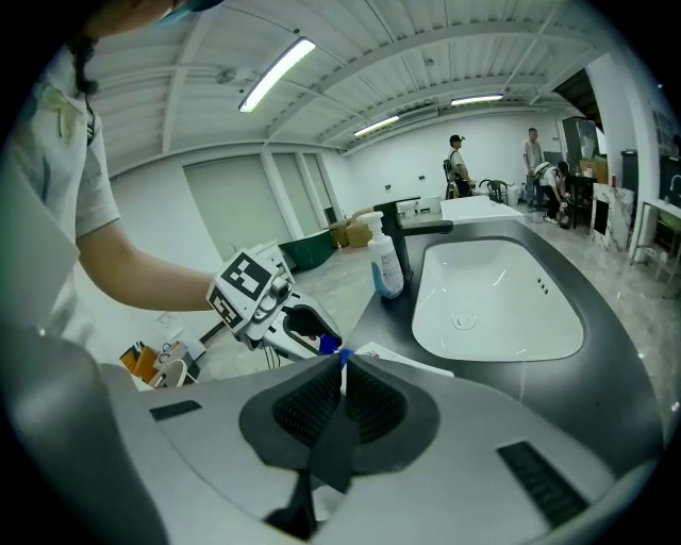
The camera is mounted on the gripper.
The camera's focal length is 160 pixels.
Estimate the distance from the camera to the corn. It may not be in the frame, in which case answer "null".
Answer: null
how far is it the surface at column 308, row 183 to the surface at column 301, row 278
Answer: 2.45 m
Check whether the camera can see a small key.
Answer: no
